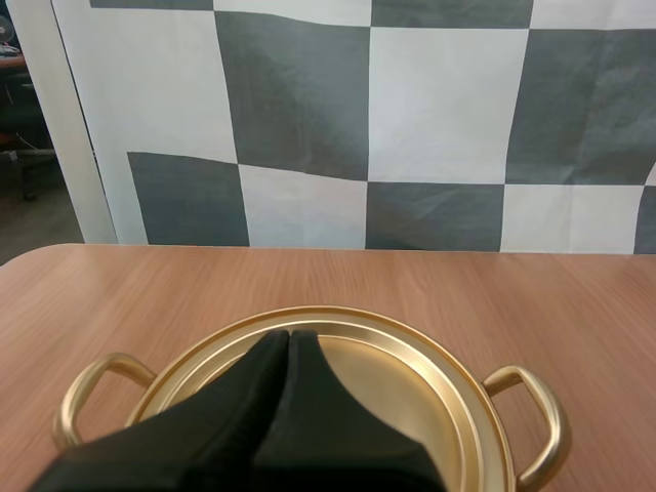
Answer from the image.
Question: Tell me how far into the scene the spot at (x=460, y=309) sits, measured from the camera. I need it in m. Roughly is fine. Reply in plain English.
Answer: 0.37 metres from the camera.

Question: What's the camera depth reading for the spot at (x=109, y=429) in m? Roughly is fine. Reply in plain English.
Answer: Somewhere near 0.25 metres.

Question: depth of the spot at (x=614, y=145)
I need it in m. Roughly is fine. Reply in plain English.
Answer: Its depth is about 0.42 metres.

